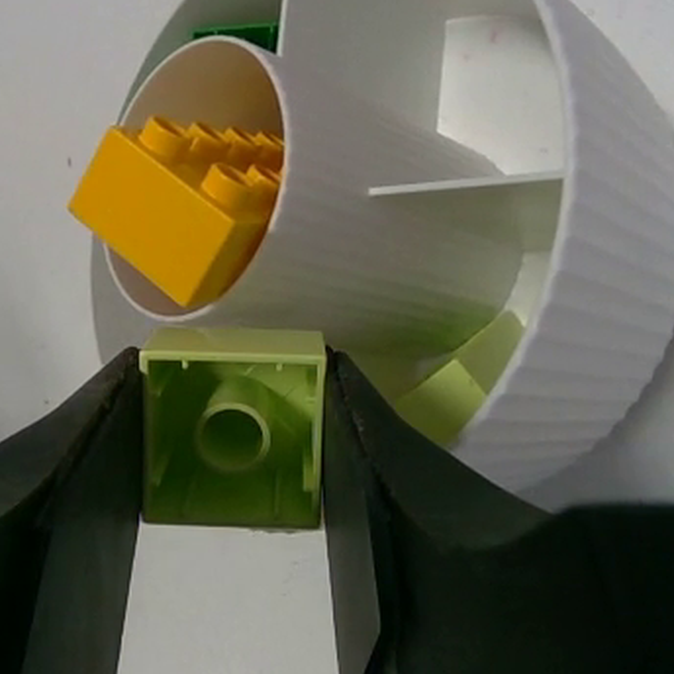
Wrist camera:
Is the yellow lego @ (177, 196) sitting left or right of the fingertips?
Left.
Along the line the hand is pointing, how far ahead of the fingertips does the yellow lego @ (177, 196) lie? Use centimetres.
1.7 centimetres.
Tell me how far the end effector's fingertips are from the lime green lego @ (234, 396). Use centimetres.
2.0 centimetres.
